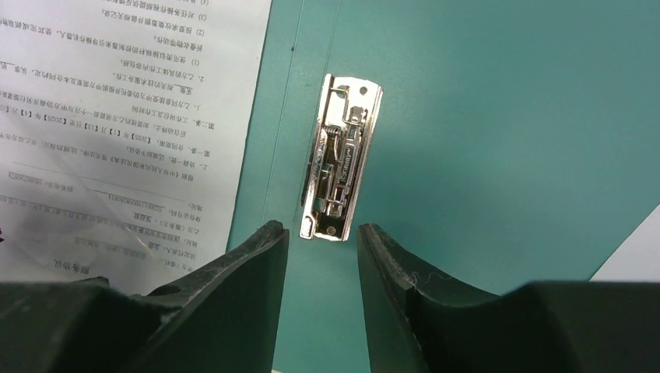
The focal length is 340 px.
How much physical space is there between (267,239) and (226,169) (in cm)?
11.0

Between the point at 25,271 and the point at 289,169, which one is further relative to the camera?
the point at 25,271

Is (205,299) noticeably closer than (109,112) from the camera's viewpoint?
Yes

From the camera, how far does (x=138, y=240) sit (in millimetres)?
225

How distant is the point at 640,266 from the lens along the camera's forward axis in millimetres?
207

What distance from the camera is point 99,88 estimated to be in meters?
0.21

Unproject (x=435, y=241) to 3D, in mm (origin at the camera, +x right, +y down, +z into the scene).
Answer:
(68, 35, 213)

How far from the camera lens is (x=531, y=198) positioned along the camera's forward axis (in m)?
0.20

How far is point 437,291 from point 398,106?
5.80 inches

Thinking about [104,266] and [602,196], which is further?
[104,266]

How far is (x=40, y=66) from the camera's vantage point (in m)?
0.21

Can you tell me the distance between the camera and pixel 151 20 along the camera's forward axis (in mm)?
201

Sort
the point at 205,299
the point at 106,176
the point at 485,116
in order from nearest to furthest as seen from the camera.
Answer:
the point at 205,299 → the point at 485,116 → the point at 106,176

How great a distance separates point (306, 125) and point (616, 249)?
20.7 cm

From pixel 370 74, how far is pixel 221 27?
0.09 m

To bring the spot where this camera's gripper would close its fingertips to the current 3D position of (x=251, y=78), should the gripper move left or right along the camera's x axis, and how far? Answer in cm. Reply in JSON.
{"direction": "left", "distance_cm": 4.2}

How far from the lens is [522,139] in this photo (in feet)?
0.65

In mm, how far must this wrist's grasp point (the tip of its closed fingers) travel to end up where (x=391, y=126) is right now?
87

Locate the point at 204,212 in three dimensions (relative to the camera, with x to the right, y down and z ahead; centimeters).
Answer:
(-8.0, 1.7, 21.9)

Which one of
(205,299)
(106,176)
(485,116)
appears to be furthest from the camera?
(106,176)

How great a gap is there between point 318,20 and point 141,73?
0.11m

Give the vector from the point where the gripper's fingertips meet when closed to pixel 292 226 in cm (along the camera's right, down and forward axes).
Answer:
(-2.0, 0.8, 6.7)

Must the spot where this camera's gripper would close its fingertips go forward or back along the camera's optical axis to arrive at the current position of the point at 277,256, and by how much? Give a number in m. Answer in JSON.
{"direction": "back", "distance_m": 0.025}

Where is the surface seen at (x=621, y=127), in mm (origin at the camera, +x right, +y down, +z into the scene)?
(172, -34, 195)

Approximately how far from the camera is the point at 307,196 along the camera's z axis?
20.7 centimetres

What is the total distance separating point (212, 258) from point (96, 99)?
0.410 ft

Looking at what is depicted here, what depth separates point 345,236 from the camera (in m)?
0.21
